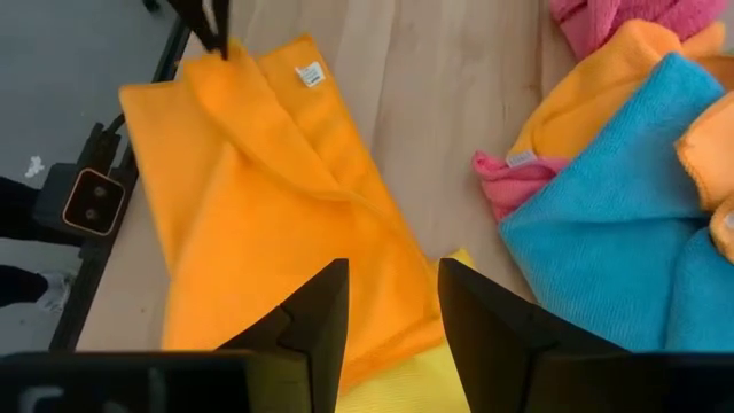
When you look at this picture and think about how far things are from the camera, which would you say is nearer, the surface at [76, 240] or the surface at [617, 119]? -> The surface at [617, 119], by the look of it.
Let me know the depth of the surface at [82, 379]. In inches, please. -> Its depth is about 1.3 inches.
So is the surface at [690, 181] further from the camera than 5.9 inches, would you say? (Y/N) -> Y
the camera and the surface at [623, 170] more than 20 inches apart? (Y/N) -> N
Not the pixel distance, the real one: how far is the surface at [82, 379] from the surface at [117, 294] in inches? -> That's roughly 12.0 inches.
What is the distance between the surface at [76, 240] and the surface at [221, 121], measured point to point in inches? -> Roughly 5.8 inches in a straight line.
